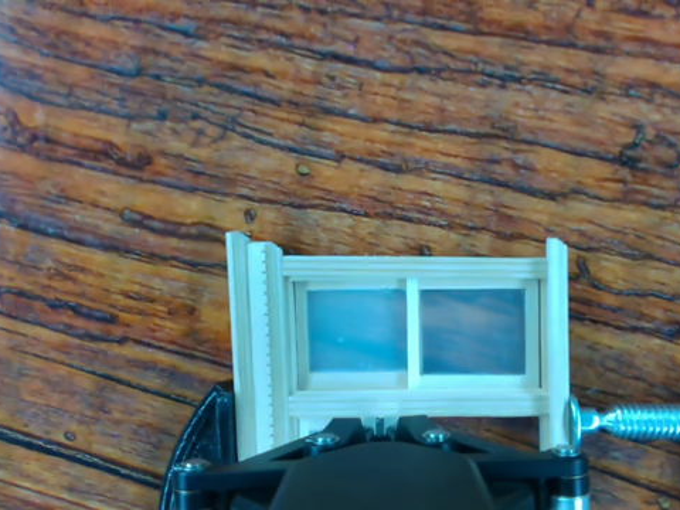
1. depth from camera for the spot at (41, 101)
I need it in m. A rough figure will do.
0.31 metres.
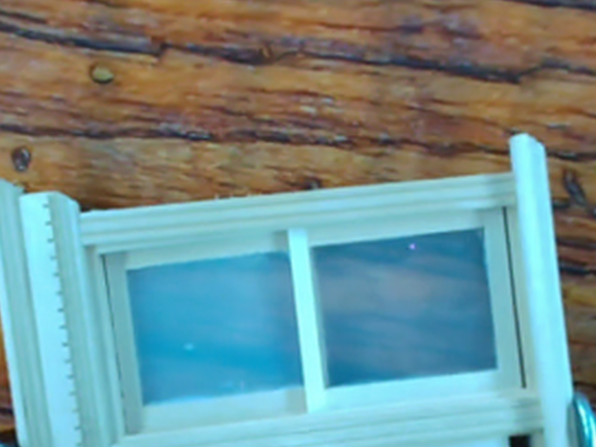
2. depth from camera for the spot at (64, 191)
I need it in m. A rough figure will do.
0.28 metres.
